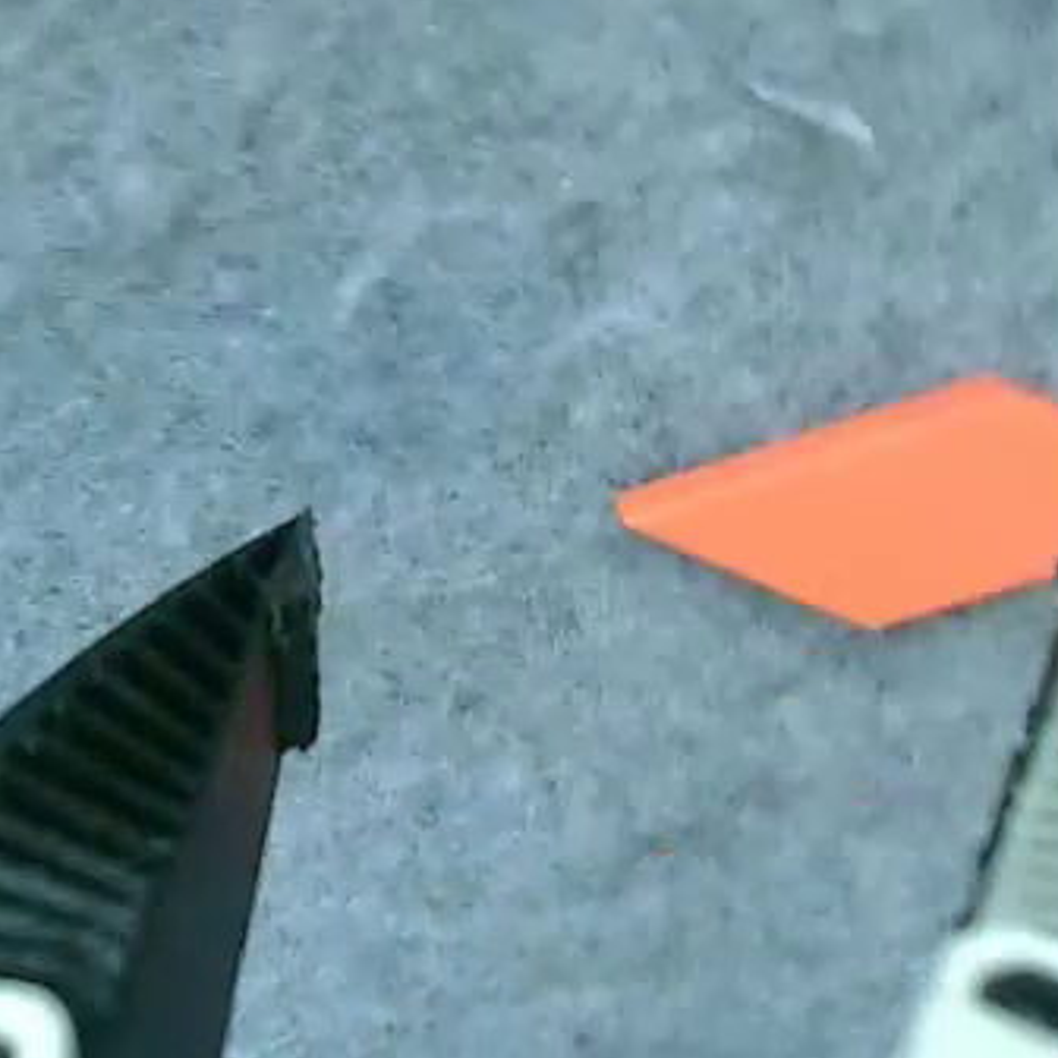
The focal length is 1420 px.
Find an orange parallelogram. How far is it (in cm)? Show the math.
Position in the image: (939, 502)
Opposite edges: (910, 399), (971, 604)
Size in the image = √((971 - 910)² + (604 - 399)²) = 214 px
Actual size ≈ 2.6 cm
Depth = focal length × actual size / size in the image = 1420 × 2.6 / 214 = 17.3 cm
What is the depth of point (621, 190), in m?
0.171
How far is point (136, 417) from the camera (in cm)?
18.6
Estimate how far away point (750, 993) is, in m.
0.205
